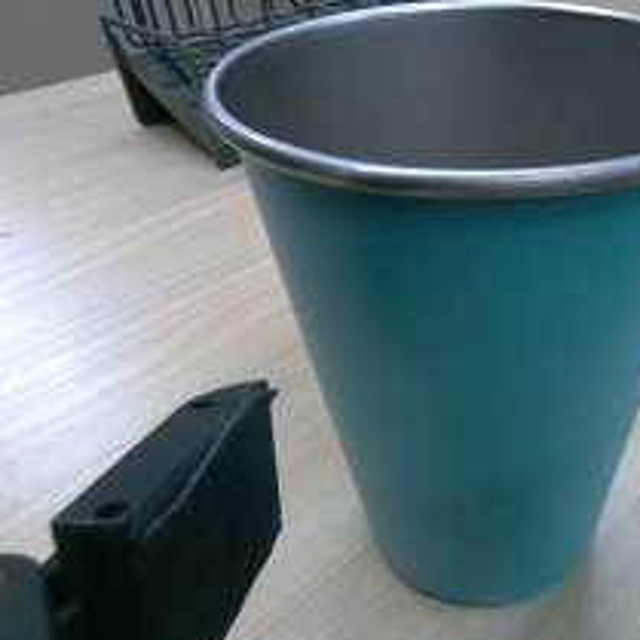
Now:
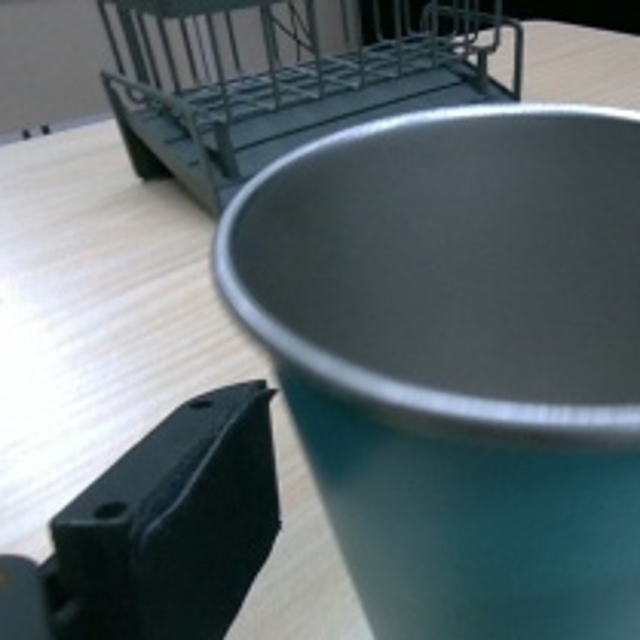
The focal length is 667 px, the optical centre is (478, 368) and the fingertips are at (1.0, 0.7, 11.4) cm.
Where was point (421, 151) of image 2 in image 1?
[388, 36]
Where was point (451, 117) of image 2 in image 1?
[414, 8]
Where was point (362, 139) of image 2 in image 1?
[336, 24]
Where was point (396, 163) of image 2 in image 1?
[366, 49]
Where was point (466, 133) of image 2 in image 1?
[428, 23]
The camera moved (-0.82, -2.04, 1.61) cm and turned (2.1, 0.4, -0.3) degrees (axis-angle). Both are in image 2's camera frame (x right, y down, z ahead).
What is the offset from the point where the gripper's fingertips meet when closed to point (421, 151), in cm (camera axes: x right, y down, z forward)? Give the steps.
Match in image 1: (388, 36)
Lens distortion: small
Corrected for the turn = (388, 36) rotated by (-2.1, -0.4, 0.3) degrees = (387, 65)
Disparity in y = 65 − 151 = -86 px
Pixels from centre = 65 − 368 = -303 px
Depth = (focal length × move down − pixels from centre × move ahead) / disparity = (667 × (-2.04) − (-303) × 1.61) / (-86) = (-1360.68 − (-487.83)) / (-86) = -872.85 / (-86) = 10.1 cm
Right of the camera = (x − centre x) × depth / focal length = (421 − 478) × 10.1 / 667 = -0.9 cm
Down from the camera = (y − centre y) × depth / focal length = (151 − 368) × 10.1 / 667 = -3.3 cm
Offset = (right, down, depth) − fingertips = (-0.9, -3.3, 10.1) − (1.0, 0.7, 11.4) = (-1.9, -4.0, -1.3) cm
If I closed now, would that point be between the fingertips? no
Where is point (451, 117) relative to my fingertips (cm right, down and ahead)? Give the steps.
Match in image 1: (414, 8)
Lens distortion: small
Corrected for the turn = (414, 8) rotated by (-2.1, -0.4, 0.3) degrees = (412, 38)
Disparity in y = 38 − 117 = -79 px
Pixels from centre = 38 − 368 = -330 px
Depth = (focal length × move down − pixels from centre × move ahead) / disparity = (667 × (-2.04) − (-330) × 1.61) / (-79) = (-1360.68 − (-531.3)) / (-79) = -829.38 / (-79) = 10.5 cm
Right of the camera = (x − centre x) × depth / focal length = (451 − 478) × 10.5 / 667 = -0.4 cm
Down from the camera = (y − centre y) × depth / focal length = (117 − 368) × 10.5 / 667 = -4.0 cm
Offset = (right, down, depth) − fingertips = (-0.4, -4.0, 10.5) − (1.0, 0.7, 11.4) = (-1.4, -4.7, -0.9) cm
If I closed now, would that point be between the fingertips? no
